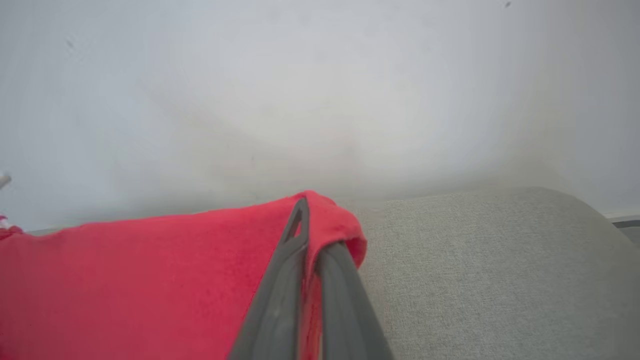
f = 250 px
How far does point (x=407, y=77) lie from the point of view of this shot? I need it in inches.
13.5 in
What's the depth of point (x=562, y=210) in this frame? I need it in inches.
11.9 in
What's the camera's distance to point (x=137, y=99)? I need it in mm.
368 mm
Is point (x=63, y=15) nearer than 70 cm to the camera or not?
yes
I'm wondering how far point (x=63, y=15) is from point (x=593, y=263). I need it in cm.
69.7 cm
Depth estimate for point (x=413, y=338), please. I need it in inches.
8.6 in
